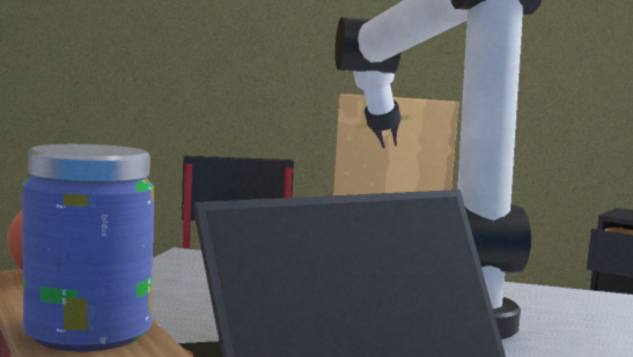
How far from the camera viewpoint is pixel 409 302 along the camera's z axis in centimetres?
83.7

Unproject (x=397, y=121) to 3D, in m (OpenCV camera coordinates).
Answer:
(0.151, -0.105, 1.486)

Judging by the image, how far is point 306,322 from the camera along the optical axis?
760 mm

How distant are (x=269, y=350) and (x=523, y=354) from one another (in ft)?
1.248

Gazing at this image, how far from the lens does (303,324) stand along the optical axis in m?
0.758

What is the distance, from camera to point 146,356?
440 mm

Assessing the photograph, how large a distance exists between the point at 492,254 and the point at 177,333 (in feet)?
1.327

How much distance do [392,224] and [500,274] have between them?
236 millimetres

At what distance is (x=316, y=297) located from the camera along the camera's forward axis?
0.777 m

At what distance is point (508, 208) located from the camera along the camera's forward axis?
1023mm

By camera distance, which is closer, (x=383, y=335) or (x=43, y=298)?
(x=43, y=298)

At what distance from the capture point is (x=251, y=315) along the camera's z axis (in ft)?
2.399

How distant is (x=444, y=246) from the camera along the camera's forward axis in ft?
2.932

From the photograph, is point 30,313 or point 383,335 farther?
point 383,335

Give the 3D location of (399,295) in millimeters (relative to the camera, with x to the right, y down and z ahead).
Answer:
(88, 123, 834)

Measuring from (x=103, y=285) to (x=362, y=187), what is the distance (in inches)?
81.89
